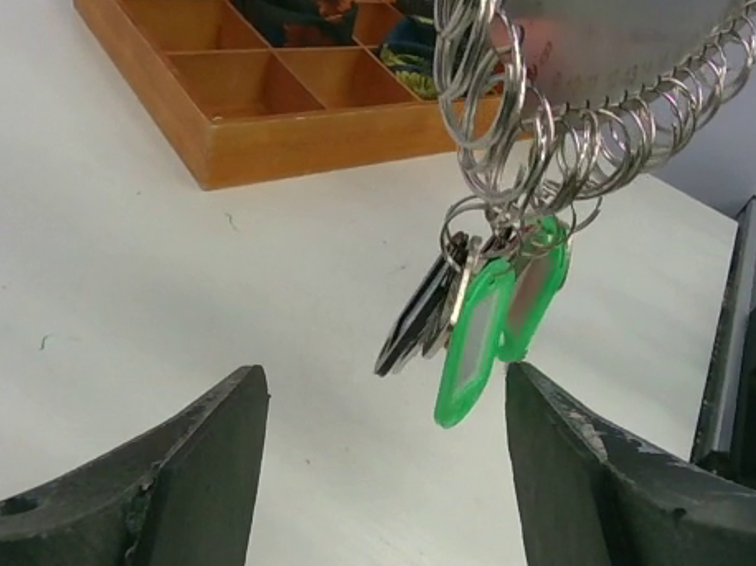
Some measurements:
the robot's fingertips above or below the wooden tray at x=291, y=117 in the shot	Below.
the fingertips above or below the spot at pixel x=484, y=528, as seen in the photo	Above.
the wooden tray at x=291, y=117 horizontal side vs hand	Left.
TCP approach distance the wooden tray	27.0 centimetres.
